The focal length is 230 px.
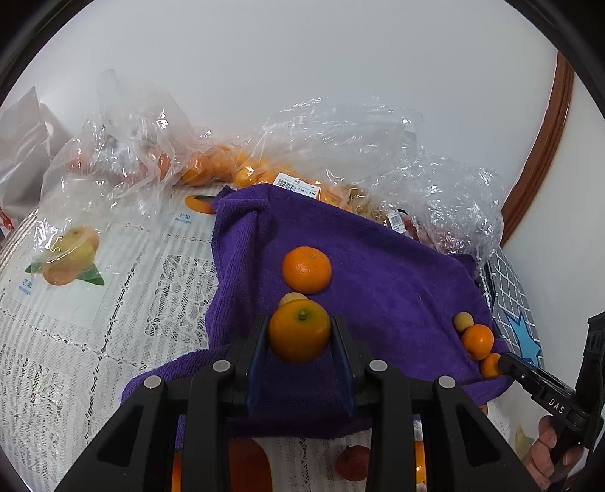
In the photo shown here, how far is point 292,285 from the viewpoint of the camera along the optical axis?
0.18 meters

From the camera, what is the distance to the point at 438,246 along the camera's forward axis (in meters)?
0.34

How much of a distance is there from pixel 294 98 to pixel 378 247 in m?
0.26

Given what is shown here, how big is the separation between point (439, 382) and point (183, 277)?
0.567ft

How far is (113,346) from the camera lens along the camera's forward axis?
3.99 inches

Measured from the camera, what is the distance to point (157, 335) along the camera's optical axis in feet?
0.40

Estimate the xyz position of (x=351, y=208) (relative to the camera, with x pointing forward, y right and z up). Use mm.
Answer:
(307, 72, 73)

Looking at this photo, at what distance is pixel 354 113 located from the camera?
0.27m

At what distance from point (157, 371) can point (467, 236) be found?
1.468 feet

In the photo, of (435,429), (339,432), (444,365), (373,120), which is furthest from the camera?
(373,120)

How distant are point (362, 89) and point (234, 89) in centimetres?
20.7

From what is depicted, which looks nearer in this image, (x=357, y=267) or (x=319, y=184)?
(x=357, y=267)

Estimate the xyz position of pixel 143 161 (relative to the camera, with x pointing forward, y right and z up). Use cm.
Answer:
(17.4, -15.2, 9.9)

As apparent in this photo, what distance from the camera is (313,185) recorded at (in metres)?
0.29

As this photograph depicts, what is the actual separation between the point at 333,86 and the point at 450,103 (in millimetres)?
252

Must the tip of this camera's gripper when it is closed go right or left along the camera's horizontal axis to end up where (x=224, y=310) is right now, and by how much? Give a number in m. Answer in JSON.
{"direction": "left", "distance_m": 0.039}

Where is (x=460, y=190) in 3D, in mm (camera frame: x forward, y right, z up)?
(301, 265, 118)

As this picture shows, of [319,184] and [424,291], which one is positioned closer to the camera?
[424,291]

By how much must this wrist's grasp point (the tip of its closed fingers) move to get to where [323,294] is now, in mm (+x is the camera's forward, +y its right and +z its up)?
(69, 22, 7)

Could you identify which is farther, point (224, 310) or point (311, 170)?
point (311, 170)

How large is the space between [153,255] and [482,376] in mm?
355

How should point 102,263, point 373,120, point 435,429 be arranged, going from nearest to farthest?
point 435,429 < point 102,263 < point 373,120

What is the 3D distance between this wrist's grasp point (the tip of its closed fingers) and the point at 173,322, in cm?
8.2

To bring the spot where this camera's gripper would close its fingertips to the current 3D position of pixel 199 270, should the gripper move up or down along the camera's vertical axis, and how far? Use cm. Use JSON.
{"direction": "up", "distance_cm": 2.8}

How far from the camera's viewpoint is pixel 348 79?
28.3 cm

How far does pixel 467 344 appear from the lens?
197mm

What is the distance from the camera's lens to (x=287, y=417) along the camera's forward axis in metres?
0.10
